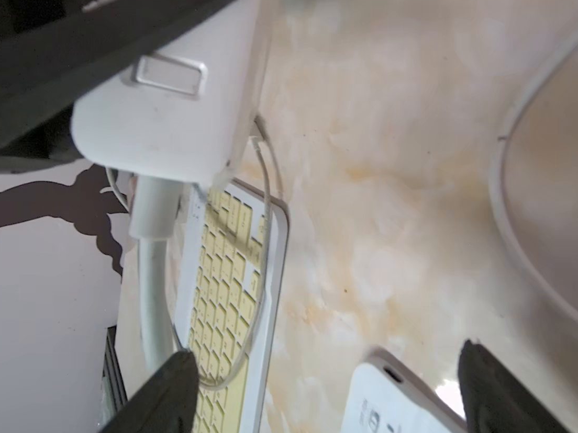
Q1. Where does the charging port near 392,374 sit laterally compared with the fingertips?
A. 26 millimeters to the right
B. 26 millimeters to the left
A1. A. 26 millimeters to the right

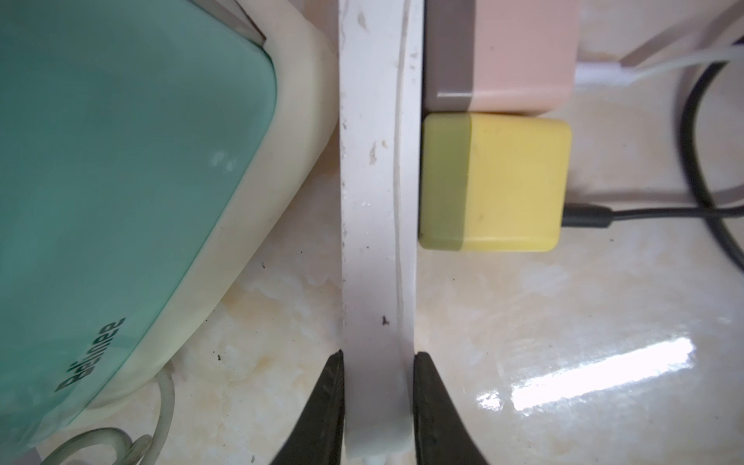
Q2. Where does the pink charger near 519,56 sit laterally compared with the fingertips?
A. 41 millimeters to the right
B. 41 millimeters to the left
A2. A. 41 millimeters to the right

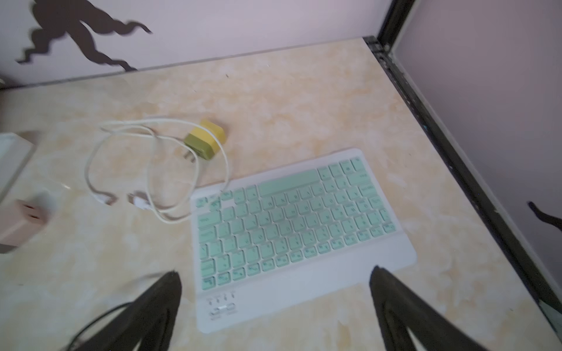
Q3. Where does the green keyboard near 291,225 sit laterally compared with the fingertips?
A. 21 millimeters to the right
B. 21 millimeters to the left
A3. A. 21 millimeters to the right

